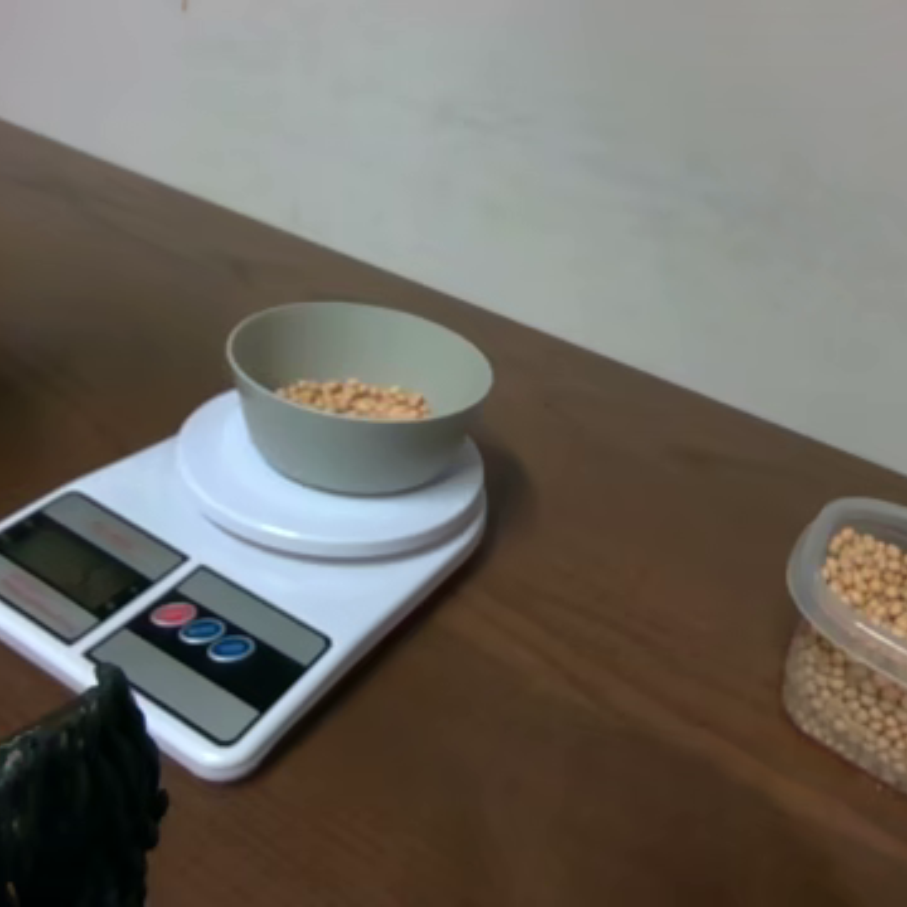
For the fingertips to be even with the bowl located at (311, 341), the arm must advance 0.33 metres.
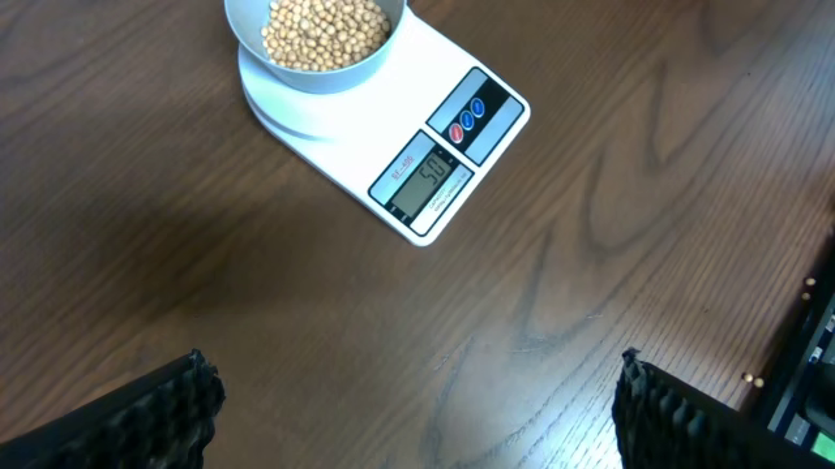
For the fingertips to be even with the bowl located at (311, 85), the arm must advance 0.24 metres.
